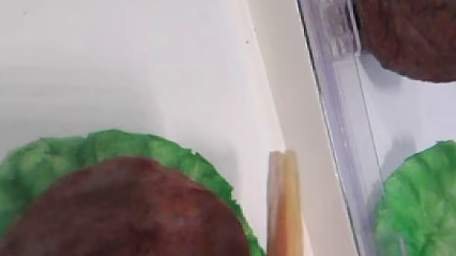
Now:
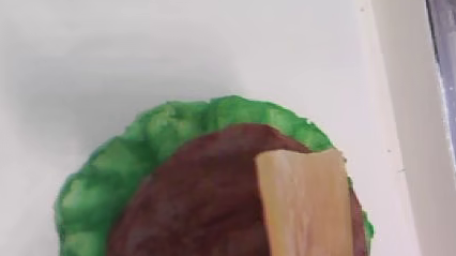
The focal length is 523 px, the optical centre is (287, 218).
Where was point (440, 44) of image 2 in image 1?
[324, 72]
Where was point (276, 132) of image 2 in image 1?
[155, 164]
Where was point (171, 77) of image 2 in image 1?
[47, 110]
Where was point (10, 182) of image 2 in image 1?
out of view
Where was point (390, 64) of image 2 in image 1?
[276, 93]
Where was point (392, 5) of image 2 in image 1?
[273, 37]
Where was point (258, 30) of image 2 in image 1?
[139, 61]
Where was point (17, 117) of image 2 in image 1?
out of view
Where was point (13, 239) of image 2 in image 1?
out of view
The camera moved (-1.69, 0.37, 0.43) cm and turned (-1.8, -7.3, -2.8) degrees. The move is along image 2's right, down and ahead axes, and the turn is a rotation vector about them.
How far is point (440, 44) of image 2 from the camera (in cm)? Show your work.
In image 1: (324, 72)
Lens distortion: small
With the camera's turn undone = (324, 72) rotated by (1.8, 7.3, 2.8) degrees = (400, 55)
Parallax in x = 400 - 440 = -40 px
Pixels from centre = 400 - 287 = 113 px
Depth = (focal length * move right - pixels from centre * move ahead) / parallax = (523 * (-1.69) - 113 * 0.43) / (-40) = (-883.87 - 48.59) / (-40) = -932.46 / (-40) = 23.3 cm
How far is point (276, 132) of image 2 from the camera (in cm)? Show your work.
In image 1: (155, 164)
Lens distortion: small
With the camera's turn undone = (155, 164) rotated by (1.8, 7.3, 2.8) degrees = (227, 144)
Parallax in x = 227 - 276 = -49 px
Pixels from centre = 227 - 287 = -60 px
Depth = (focal length * move right - pixels from centre * move ahead) / parallax = (523 * (-1.69) - (-60) * 0.43) / (-49) = (-883.87 - (-25.8)) / (-49) = -858.07 / (-49) = 17.5 cm
